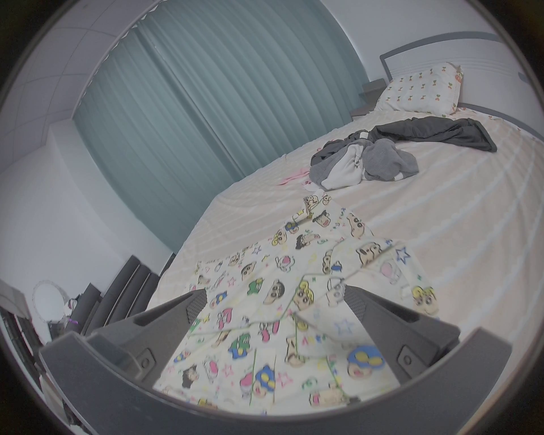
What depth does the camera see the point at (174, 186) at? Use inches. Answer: 60.7 inches
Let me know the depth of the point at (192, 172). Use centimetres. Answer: 147.6 centimetres
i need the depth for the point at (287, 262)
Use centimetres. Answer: 30.3 centimetres
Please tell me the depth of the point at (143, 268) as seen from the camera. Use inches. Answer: 58.1 inches
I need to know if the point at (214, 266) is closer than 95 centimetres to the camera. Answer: yes
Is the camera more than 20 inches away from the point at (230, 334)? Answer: no
